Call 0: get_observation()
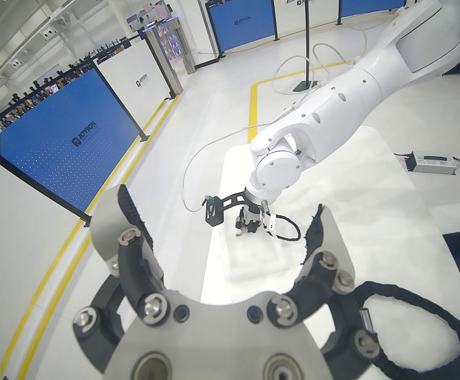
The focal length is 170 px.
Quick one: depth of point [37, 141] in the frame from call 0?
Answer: 4.7 ft
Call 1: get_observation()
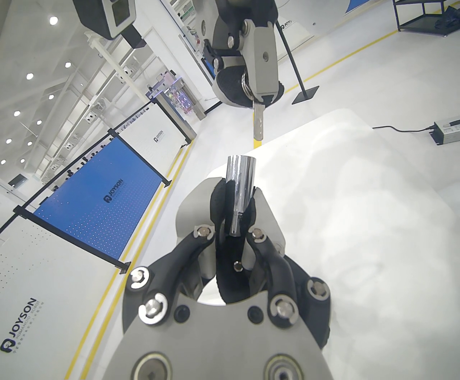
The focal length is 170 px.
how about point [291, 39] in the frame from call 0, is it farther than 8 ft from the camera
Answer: yep
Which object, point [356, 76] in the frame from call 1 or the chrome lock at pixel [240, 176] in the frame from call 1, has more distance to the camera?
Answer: point [356, 76] in the frame from call 1
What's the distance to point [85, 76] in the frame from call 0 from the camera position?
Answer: 6.1 ft
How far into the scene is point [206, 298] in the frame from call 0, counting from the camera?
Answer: 1.5 ft
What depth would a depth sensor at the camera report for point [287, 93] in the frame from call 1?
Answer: 8.5 ft
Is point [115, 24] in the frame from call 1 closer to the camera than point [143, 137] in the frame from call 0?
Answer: yep
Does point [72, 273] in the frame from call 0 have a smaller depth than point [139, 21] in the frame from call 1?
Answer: yep
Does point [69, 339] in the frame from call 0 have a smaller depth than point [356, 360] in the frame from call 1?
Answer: nope
